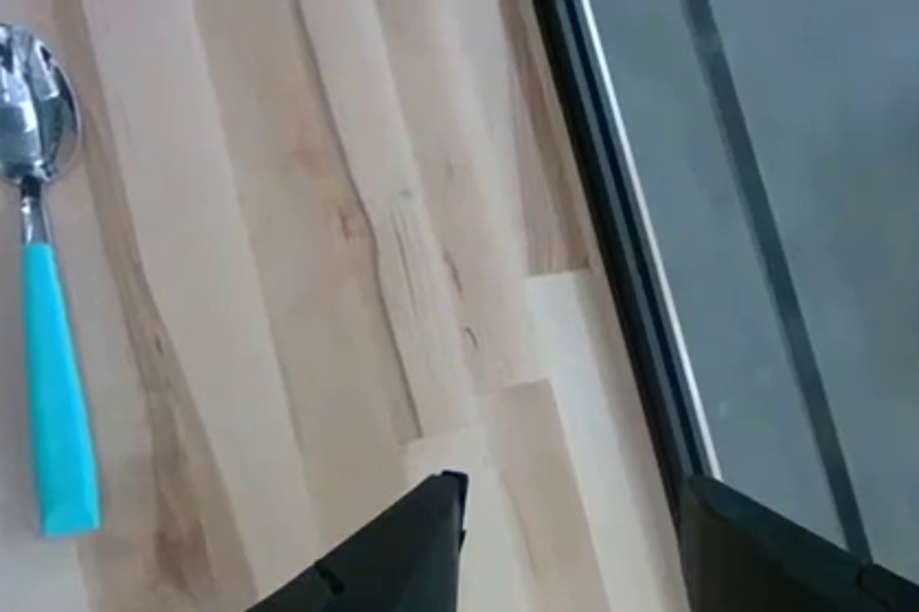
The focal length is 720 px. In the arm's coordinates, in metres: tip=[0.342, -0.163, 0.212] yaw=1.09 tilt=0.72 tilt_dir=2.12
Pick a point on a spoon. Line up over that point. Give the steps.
Spoon: at (18, 110)
Spot straight below the gripper: (327, 547)
Offset right in the image ≈ -0.131 m
Offset up in the image ≈ 0.158 m
Image right, in the arm's axes = (cos(yaw), sin(yaw)) = (cos(1.09), sin(1.09)) = (0.462, 0.887)
Image up, in the arm's axes = (-sin(yaw), cos(yaw)) = (-0.887, 0.462)
Move = offset right × image right + offset up × image up = -0.131 × (0.462, 0.887) + 0.158 × (-0.887, 0.462) = (-0.201, -0.043) m
Target = tip + move = (0.342, -0.163) + (-0.201, -0.043) = (0.141, -0.206) m
Length of the move = √((-0.201)² + (-0.043)²) = 0.206 m
Lined up before the move (within 0.02 m)? 0.206 ≥ 0.02, so no
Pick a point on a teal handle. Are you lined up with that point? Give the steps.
Teal handle: at (62, 437)
Spot straight below the gripper: (327, 547)
Offset right in the image ≈ -0.101 m
Offset up in the image ≈ 0.036 m
Image right, in the arm's axes = (cos(yaw), sin(yaw)) = (cos(1.09), sin(1.09)) = (0.462, 0.887)
Image up, in the arm's axes = (-sin(yaw), cos(yaw)) = (-0.887, 0.462)
Move = offset right × image right + offset up × image up = -0.101 × (0.462, 0.887) + 0.036 × (-0.887, 0.462) = (-0.079, -0.073) m
Target = tip + move = (0.342, -0.163) + (-0.079, -0.073) = (0.263, -0.236) m
Length of the move = √((-0.079)² + (-0.073)²) = 0.108 m
Lined up (within 0.02 m)? 0.108 ≥ 0.02, so no
